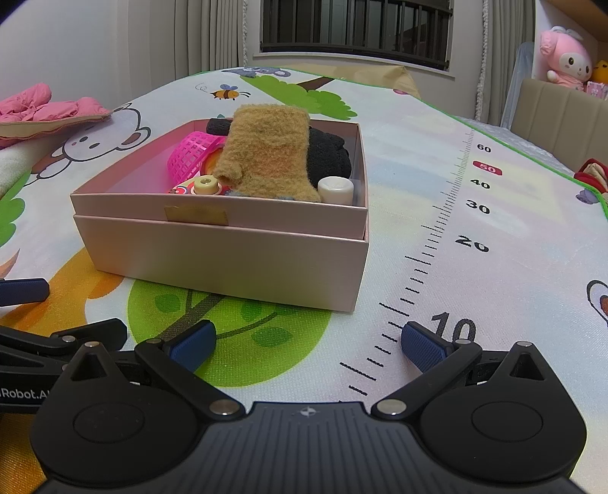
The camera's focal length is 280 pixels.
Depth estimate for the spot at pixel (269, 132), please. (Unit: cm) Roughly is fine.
19 centimeters.
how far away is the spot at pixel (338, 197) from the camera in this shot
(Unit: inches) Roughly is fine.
8 inches.
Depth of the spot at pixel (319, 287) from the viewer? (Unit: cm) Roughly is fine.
15 centimeters.
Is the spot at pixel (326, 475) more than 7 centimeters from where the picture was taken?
Nope.
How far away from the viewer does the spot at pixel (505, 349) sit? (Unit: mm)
123 millimeters.
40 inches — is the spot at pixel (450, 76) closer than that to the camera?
Nope.
